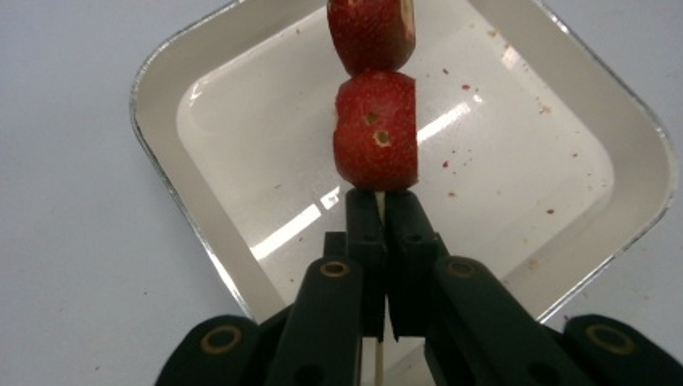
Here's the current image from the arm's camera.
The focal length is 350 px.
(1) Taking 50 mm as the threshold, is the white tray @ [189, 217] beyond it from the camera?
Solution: Yes
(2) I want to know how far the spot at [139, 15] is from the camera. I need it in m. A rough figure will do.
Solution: 0.15 m
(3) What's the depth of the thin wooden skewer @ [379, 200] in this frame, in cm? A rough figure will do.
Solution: 9 cm
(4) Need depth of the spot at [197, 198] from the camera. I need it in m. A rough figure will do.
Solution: 0.12 m
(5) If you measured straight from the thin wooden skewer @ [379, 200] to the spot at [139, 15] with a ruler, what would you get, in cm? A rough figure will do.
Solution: 14 cm
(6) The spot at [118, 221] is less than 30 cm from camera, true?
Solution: Yes
